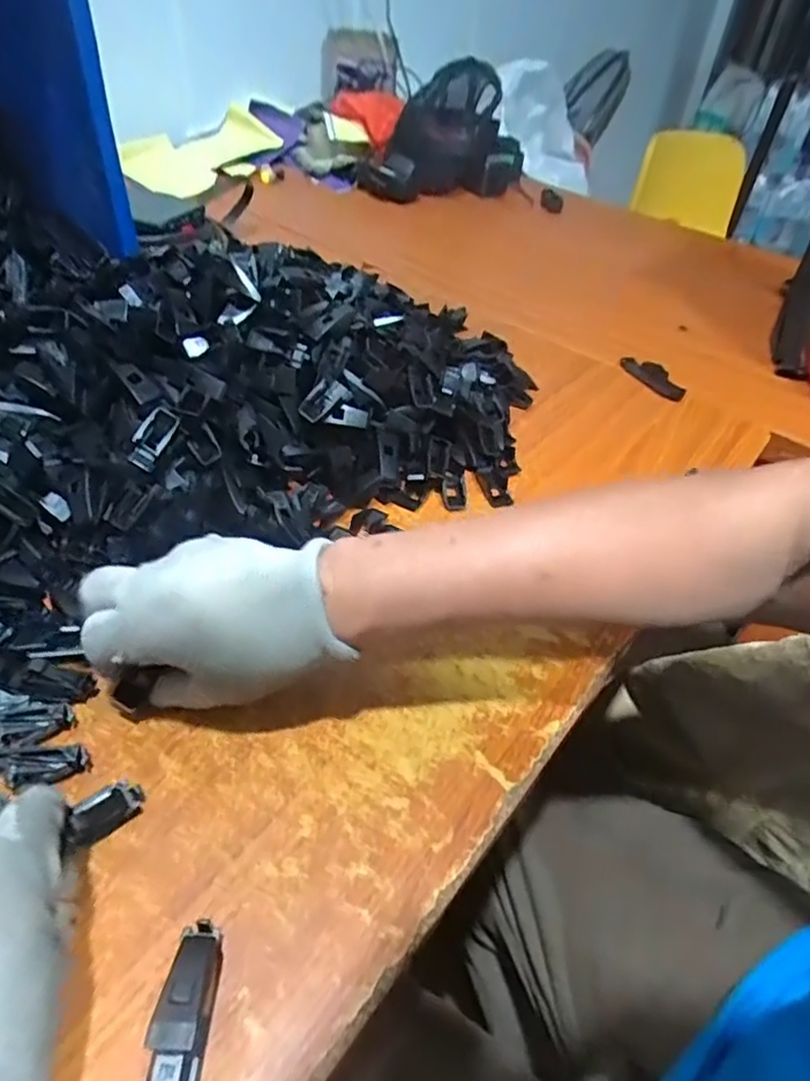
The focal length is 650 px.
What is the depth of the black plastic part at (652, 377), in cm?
65.3
